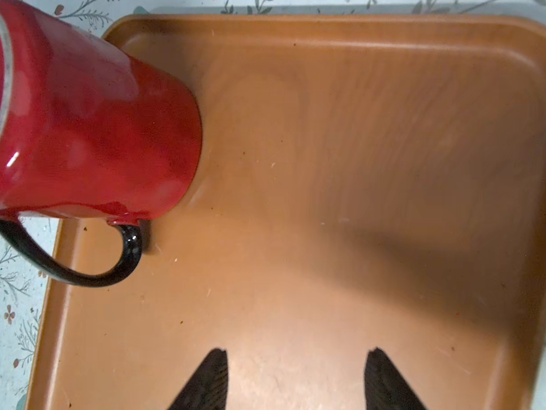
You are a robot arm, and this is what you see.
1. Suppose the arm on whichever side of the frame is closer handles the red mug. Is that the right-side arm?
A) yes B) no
B)
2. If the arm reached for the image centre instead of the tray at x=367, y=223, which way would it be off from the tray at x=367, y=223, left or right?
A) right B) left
B)
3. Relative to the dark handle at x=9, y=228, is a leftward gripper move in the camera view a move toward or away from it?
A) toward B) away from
A)
